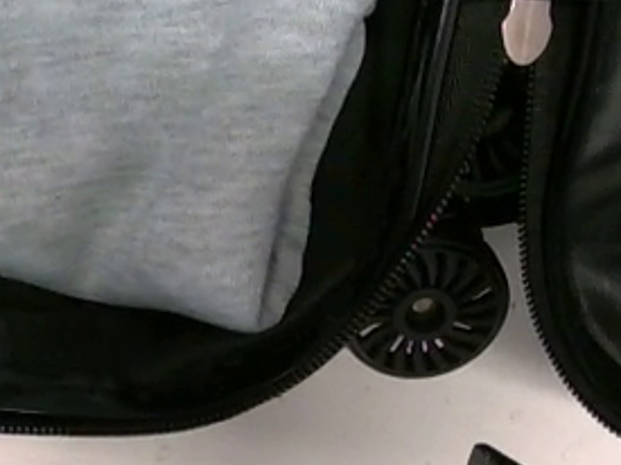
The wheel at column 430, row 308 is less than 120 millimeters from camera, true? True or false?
false
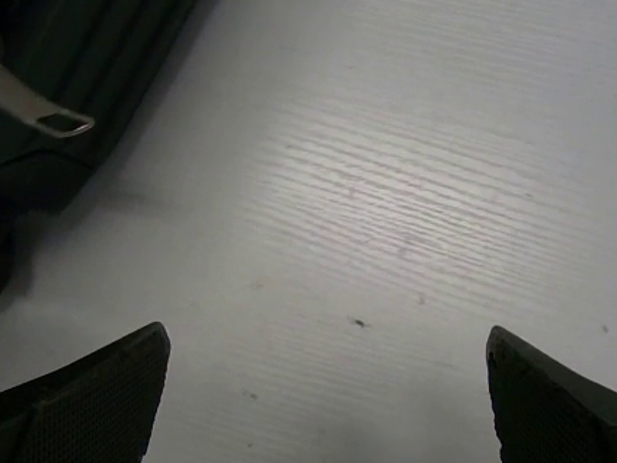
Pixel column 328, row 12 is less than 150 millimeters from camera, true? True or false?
false
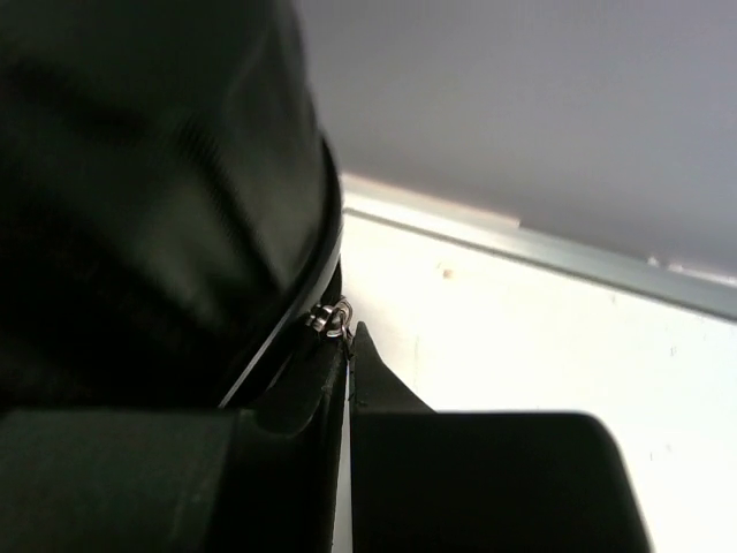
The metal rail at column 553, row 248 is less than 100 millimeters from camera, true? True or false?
false
